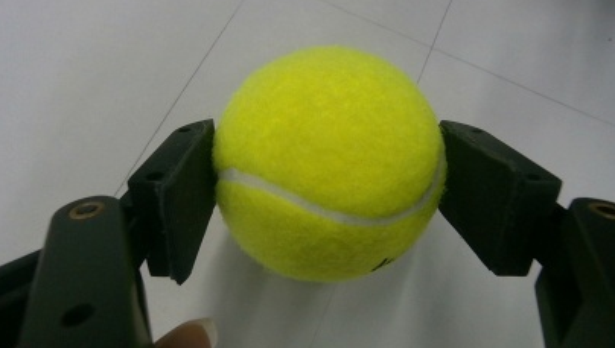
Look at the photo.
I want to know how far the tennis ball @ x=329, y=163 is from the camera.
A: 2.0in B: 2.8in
B

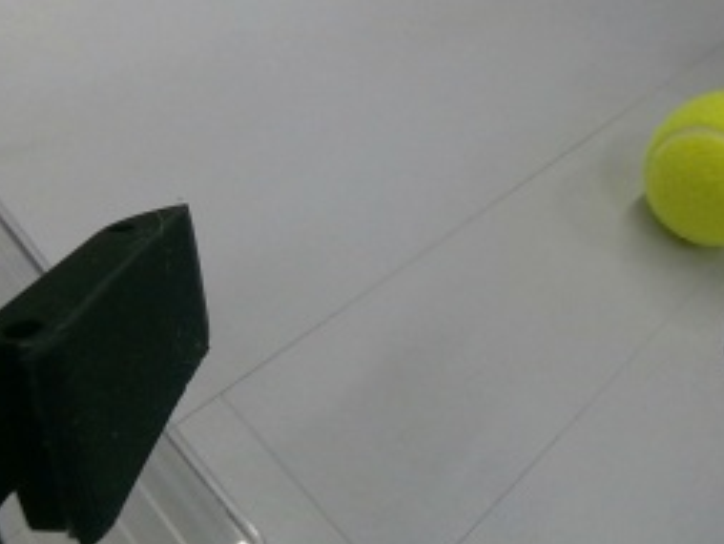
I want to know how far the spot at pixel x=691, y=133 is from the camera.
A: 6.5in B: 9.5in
B

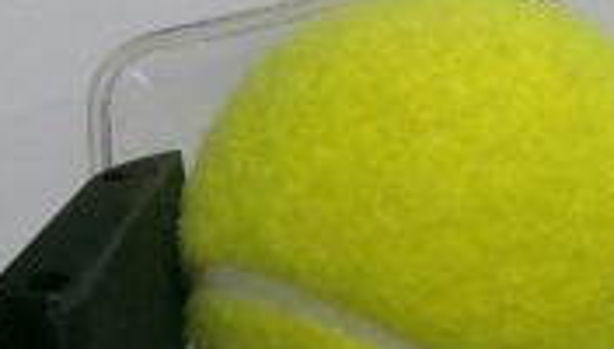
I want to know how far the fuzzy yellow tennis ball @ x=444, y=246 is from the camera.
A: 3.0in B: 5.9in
A

